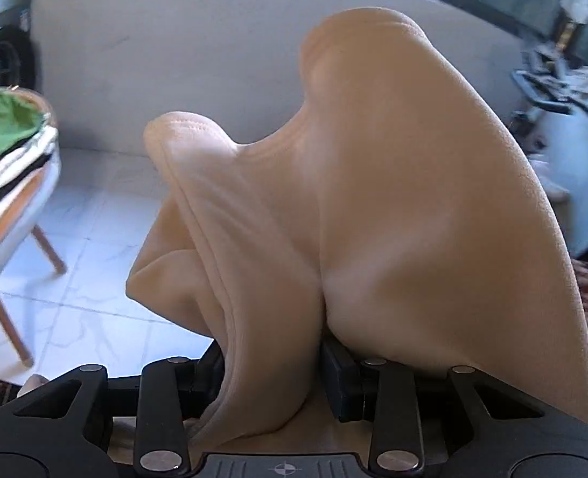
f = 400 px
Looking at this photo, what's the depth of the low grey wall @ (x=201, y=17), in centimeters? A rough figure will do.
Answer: 136 centimeters
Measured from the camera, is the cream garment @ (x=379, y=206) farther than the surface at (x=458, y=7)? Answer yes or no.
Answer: No
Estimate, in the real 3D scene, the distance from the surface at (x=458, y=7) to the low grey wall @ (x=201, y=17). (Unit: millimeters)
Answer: 1025 millimeters
